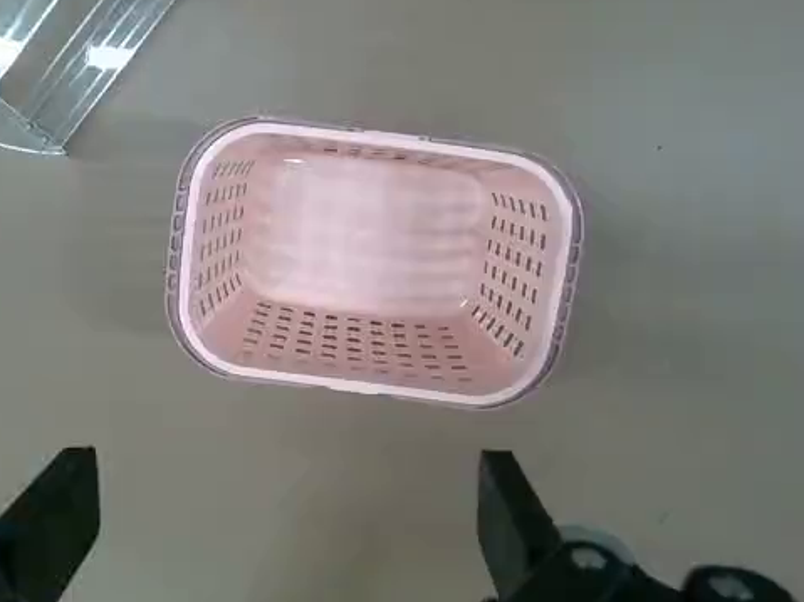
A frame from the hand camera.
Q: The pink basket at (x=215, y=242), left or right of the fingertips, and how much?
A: Left 91 mm.
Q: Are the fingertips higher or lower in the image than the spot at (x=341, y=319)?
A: Lower.
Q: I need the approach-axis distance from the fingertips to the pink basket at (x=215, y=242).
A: About 391 mm.
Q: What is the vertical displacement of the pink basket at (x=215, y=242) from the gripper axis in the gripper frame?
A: Up 7 mm.
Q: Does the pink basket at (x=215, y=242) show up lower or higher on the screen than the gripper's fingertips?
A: Higher.
